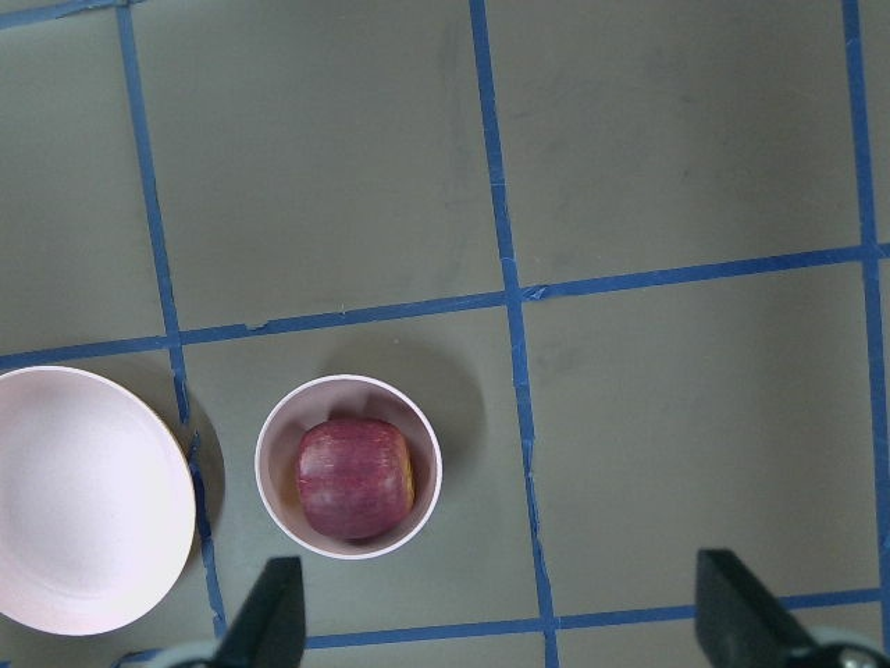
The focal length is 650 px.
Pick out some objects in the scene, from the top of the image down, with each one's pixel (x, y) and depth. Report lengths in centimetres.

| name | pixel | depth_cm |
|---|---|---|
| pink bowl | [319, 400] | 43.4 |
| red apple | [353, 476] | 40.4 |
| pink plate | [98, 511] | 47.8 |

